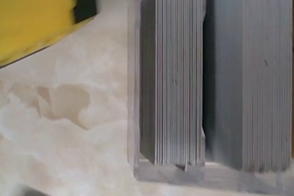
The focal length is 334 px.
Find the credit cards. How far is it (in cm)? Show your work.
Position in the image: (222, 67)
Opposite edges: (204, 63), (291, 63)
Size in the image = 291 - 204 = 87 px
Actual size: about 3.6 cm
Depth = focal length * actual size / size in the image = 334 * 3.6 / 87 = 13.8 cm
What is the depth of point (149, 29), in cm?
15.6
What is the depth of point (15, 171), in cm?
23.0
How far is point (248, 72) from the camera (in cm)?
13.7
